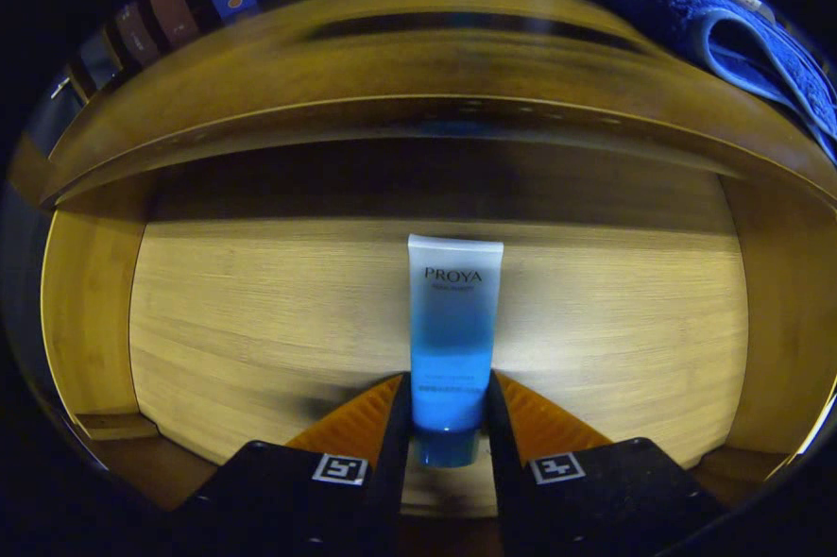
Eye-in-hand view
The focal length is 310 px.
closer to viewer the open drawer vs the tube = tube
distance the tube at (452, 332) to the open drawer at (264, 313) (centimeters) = 11.3
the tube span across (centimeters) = 3.5
